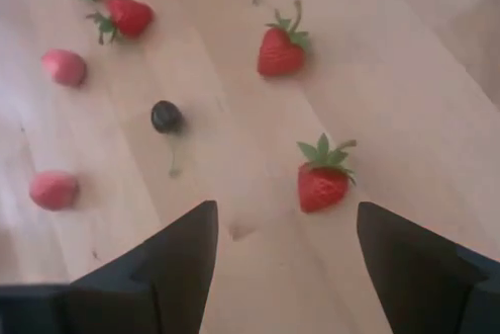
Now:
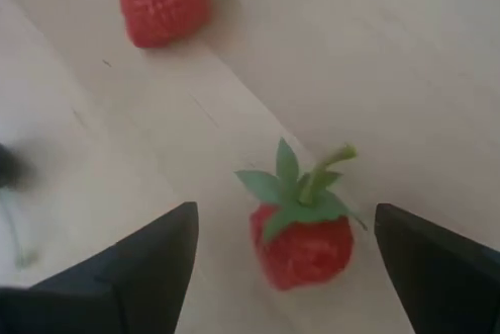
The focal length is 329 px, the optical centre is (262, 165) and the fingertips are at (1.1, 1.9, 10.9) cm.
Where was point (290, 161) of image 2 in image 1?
[325, 143]
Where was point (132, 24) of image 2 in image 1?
[262, 64]
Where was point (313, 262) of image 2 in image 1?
[323, 188]
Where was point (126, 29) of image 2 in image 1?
[257, 65]
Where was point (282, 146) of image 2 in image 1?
[322, 136]
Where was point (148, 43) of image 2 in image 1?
[267, 73]
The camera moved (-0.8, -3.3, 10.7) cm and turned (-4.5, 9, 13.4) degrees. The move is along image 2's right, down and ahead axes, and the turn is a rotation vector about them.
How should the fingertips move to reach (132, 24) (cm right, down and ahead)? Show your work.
In image 1: (262, 64)
Lens distortion: small
Corrected for the turn = (262, 64) rotated by (4.5, -9, -13.4) degrees = (182, 42)
Parallax in x = 182 - 132 = 50 px
Pixels from centre = 182 - 262 = -80 px
Depth = (focal length * move right - pixels from centre * move ahead) / parallax = (329 * (-0.8) - (-80) * 10.7) / 50 = (-263.2 - (-856)) / 50 = 592.8 / 50 = 11.9 cm
Right of the camera = (x - centre x) * depth / focal length = (132 - 262) * 11.9 / 329 = -4.7 cm
Down from the camera = (y - centre y) * depth / focal length = (24 - 165) * 11.9 / 329 = -5.1 cm
Offset = (right, down, depth) - fingertips = (-4.7, -5.1, 11.9) - (1.1, 1.9, 10.9) = (-5.8, -7.0, 1.0) cm
Between the fingers? no
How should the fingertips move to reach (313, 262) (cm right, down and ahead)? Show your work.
In image 1: (323, 188)
Lens distortion: small
Corrected for the turn = (323, 188) rotated by (4.5, -9, -13.4) degrees = (272, 154)
Parallax in y = 154 - 262 = -108 px
Pixels from centre = 154 - 165 = -11 px
Depth = (focal length * move down - pixels from centre * move ahead) / parallax = (329 * (-3.3) - (-11) * 10.7) / (-108) = (-1085.7 - (-117.7)) / (-108) = -968 / (-108) = 9.0 cm
Right of the camera = (x - centre x) * depth / focal length = (313 - 262) * 9.0 / 329 = 1.4 cm
Down from the camera = (y - centre y) * depth / focal length = (262 - 165) * 9.0 / 329 = 2.7 cm
Offset = (right, down, depth) - fingertips = (1.4, 2.7, 9.0) - (1.1, 1.9, 10.9) = (0.3, 0.8, -1.9) cm
Between the fingers? yes
